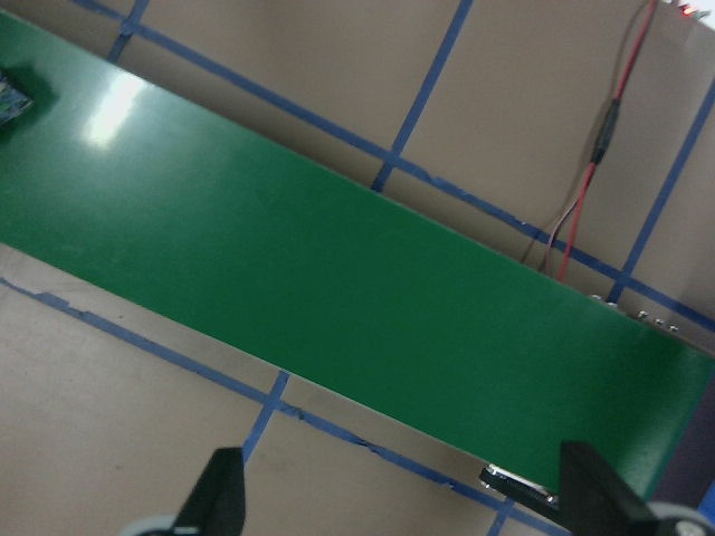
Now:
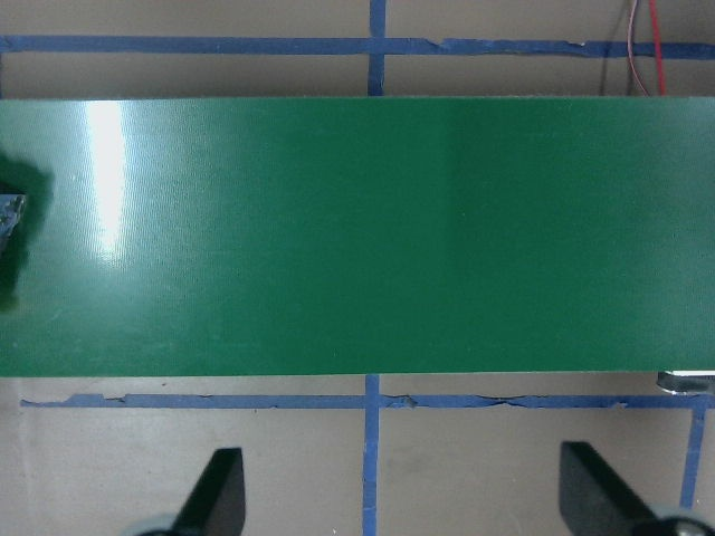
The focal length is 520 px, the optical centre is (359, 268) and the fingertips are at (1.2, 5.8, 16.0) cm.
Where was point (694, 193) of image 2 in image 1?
[545, 350]
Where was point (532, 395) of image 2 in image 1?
[390, 450]
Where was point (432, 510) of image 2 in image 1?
[276, 508]
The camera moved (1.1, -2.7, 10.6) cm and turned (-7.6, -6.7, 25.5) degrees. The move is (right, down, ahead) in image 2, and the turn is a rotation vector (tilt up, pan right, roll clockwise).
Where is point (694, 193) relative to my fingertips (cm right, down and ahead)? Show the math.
Match in image 1: (545, 350)
Lens distortion: small
Without the rotation = (545, 350) rotated by (7.6, 6.7, -25.5) degrees = (618, 179)
Parallax in x = 618 - 694 = -76 px
Pixels from centre = 618 - 359 = 259 px
Depth = (focal length * move right - pixels from centre * move ahead) / parallax = (520 * 1.1 - 259 * 10.6) / (-76) = (572 - 2745.4) / (-76) = -2173.4 / (-76) = 28.6 cm
Right of the camera = (x - centre x) * depth / focal length = (694 - 359) * 28.6 / 520 = 18.4 cm
Down from the camera = (y - centre y) * depth / focal length = (193 - 268) * 28.6 / 520 = -4.1 cm
From the fingertips = (right, down, depth) - fingertips = (18.4, -4.1, 28.6) - (1.2, 5.8, 16.0) = (17.2, -9.9, 12.6) cm
Is that point where the fingertips would close? no
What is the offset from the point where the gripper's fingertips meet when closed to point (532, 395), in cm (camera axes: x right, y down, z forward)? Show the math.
Match in image 1: (390, 450)
Lens distortion: small
Without the rotation = (390, 450) rotated by (7.6, 6.7, -25.5) degrees = (508, 337)
Parallax in y = 337 - 395 = -58 px
Pixels from centre = 337 - 268 = 69 px
Depth = (focal length * move down - pixels from centre * move ahead) / parallax = (520 * (-2.7) - 69 * 10.6) / (-58) = (-1404 - 731.4) / (-58) = -2135.4 / (-58) = 36.8 cm
Right of the camera = (x - centre x) * depth / focal length = (532 - 359) * 36.8 / 520 = 12.2 cm
Down from the camera = (y - centre y) * depth / focal length = (395 - 268) * 36.8 / 520 = 9.0 cm
From the fingertips = (right, down, depth) - fingertips = (12.2, 9.0, 36.8) - (1.2, 5.8, 16.0) = (11.0, 3.2, 20.8) cm
Is that point where the fingertips would close? no
